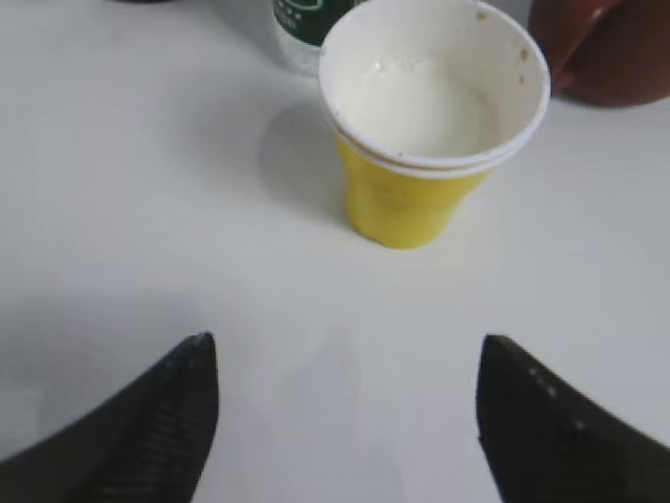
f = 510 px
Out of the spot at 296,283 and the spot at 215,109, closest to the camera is the spot at 296,283.
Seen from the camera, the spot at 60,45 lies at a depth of 0.274 m.
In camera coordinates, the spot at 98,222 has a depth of 0.226 m.
